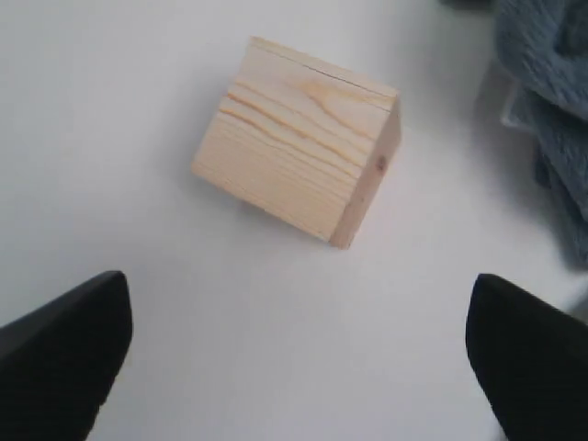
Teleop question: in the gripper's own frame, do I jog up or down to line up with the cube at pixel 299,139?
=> up
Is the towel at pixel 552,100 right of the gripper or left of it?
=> right
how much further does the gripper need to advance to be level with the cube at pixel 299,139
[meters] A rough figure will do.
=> 0.11
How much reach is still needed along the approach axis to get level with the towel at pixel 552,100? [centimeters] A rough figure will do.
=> 10
